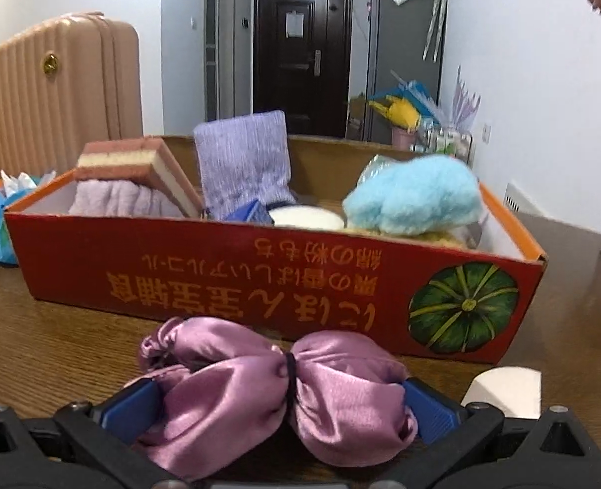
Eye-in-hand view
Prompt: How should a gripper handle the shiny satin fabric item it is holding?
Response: Grip it gently but securely, so the slippery fabric neither slides out nor snags.

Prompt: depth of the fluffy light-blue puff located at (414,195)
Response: Estimated at 185 millimetres.

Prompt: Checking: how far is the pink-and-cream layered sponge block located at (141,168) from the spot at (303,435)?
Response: About 195 millimetres.

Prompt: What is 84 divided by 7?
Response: 12

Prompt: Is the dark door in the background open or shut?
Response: Shut

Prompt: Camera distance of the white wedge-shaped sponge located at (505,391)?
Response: 144 millimetres, roughly.

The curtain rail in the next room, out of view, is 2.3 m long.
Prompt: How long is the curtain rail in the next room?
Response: 2.3 m

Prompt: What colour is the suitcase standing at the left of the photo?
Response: The suitcase is a peachy pink.

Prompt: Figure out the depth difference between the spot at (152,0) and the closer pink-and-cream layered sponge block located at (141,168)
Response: By about 1832 millimetres.

